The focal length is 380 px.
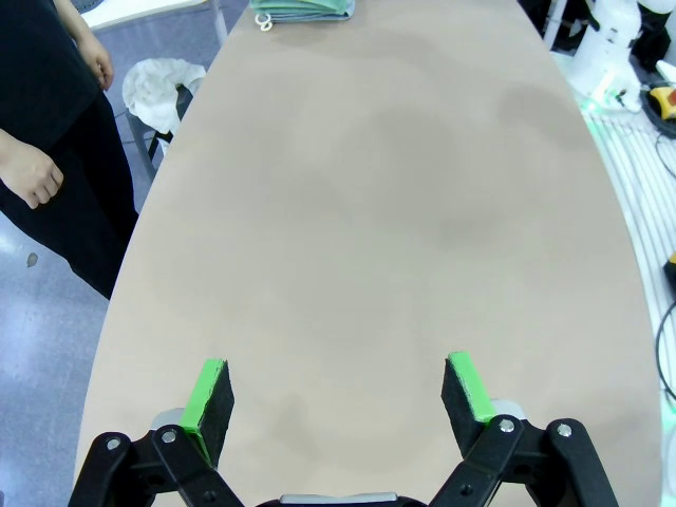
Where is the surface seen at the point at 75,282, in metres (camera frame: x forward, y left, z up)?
(1.390, 1.127, -0.092)

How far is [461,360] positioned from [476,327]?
238mm

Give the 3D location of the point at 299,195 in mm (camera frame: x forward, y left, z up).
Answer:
(417, 41, 72)

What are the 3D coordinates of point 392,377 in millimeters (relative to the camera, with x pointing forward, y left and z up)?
(323, -49, -102)

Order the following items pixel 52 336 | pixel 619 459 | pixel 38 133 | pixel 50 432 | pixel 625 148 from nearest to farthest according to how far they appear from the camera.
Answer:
pixel 619 459 → pixel 38 133 → pixel 625 148 → pixel 50 432 → pixel 52 336

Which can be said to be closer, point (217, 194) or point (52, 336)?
point (217, 194)

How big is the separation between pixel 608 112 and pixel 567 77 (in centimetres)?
12.8

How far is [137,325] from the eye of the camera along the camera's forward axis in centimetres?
35.3

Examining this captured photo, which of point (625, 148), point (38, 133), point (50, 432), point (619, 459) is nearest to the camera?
point (619, 459)

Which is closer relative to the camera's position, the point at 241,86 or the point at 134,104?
the point at 241,86

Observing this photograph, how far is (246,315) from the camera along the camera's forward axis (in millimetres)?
356

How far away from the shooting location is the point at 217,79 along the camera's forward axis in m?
0.536

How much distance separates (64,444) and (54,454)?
0.081m

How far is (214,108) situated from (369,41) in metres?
0.278

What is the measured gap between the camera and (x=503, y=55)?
54.8cm

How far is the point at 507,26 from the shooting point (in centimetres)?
60.0

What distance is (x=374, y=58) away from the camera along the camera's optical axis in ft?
1.768

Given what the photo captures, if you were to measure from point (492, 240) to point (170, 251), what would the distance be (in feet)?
1.135

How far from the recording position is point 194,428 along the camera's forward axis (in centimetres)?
9.2

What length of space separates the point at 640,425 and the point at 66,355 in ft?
5.628

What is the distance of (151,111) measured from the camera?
1197mm

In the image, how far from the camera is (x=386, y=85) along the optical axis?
1.654 ft
